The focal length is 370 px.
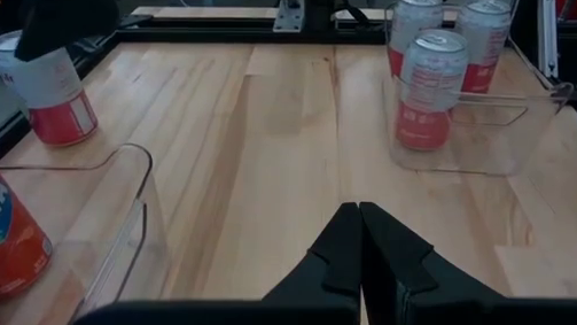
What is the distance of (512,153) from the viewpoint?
16.32 inches

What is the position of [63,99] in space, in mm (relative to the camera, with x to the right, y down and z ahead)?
(-246, -70, 425)

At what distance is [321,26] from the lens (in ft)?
2.151

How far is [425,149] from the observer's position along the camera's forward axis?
398 millimetres

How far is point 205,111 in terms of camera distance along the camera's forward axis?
20.20 inches

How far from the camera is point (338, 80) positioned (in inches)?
22.20

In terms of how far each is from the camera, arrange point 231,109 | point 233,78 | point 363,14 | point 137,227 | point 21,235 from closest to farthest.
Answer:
point 21,235 → point 137,227 → point 231,109 → point 233,78 → point 363,14

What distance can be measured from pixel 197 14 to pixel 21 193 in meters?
0.506

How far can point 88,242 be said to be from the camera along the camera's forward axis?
0.355 m

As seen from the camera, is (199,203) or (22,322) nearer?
(22,322)

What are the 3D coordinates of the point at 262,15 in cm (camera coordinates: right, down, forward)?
(-5.2, -29.4, 74.4)

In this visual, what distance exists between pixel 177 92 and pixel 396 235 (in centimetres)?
52.1

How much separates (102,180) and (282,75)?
0.297 meters

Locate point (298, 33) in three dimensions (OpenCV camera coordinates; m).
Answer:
(0.019, -0.230, 0.659)

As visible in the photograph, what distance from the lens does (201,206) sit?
1.257ft

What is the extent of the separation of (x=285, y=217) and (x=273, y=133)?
13.7 cm

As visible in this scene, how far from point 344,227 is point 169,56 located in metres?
0.626

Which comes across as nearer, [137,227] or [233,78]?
[137,227]

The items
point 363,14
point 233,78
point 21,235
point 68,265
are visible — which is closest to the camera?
point 21,235

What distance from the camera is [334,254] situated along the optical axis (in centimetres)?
7.2

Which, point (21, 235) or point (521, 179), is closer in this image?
point (21, 235)

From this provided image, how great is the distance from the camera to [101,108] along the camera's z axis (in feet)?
1.727

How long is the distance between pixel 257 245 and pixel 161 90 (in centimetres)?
32.3
